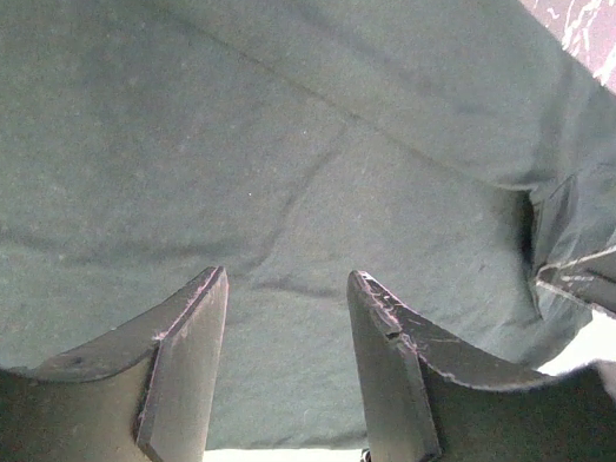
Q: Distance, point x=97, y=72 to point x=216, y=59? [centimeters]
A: 5.7 centimeters
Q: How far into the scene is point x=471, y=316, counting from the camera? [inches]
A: 17.1 inches
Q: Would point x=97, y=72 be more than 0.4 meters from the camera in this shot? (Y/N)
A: N
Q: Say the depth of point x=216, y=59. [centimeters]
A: 22.6 centimeters
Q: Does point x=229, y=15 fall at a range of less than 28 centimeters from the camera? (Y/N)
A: Y
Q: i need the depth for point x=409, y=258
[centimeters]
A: 35.8 centimeters
